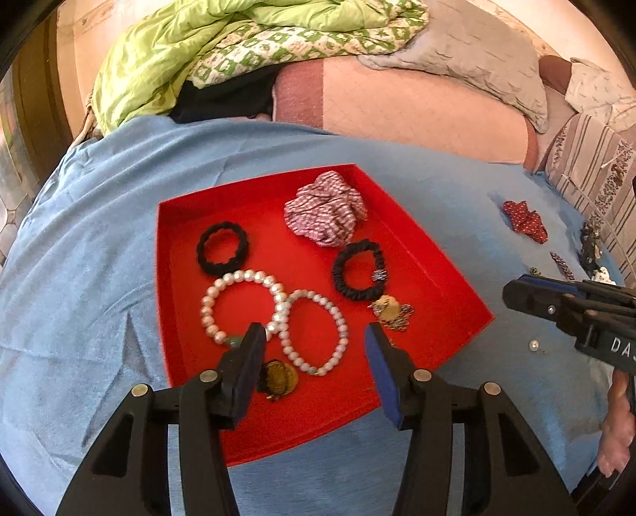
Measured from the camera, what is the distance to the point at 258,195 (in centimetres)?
26.1

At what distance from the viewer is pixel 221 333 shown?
162mm

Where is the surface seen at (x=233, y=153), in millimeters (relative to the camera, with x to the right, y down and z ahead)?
(-133, -180, 350)

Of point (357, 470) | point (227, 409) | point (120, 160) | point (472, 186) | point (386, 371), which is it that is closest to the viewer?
point (227, 409)

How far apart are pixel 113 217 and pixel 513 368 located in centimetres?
47.9

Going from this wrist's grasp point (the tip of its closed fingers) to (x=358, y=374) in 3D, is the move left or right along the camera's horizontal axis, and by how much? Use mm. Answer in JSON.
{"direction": "right", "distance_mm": 31}

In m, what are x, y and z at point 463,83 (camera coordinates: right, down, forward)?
(0.373, -0.461, 0.405)

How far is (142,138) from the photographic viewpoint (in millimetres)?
353

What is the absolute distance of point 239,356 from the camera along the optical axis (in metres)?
0.083

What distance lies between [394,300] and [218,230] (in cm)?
18.5

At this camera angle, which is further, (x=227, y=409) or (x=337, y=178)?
(x=337, y=178)

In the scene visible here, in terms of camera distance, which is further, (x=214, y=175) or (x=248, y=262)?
(x=214, y=175)

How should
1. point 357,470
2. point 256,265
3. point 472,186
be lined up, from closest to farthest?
point 357,470, point 256,265, point 472,186

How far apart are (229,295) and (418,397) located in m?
0.163

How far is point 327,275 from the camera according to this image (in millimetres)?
216

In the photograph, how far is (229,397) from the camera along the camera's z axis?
0.064 metres

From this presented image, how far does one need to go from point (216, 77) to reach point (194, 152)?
8.68 inches

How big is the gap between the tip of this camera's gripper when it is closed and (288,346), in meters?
0.046

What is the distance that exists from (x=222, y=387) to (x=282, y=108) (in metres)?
0.548

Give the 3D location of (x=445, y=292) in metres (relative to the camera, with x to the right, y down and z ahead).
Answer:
(0.124, 0.026, 0.210)

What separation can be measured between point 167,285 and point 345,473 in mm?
196

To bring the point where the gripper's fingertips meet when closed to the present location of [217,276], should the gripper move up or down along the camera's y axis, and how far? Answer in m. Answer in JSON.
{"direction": "up", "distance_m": 0.025}

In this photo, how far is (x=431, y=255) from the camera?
21.5 centimetres

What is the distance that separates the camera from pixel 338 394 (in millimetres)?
151

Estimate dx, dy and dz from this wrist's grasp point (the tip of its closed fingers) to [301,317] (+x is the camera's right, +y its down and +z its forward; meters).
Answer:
(-0.012, 0.006, 0.056)

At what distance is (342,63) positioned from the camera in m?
0.386

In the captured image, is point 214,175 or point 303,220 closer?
point 303,220
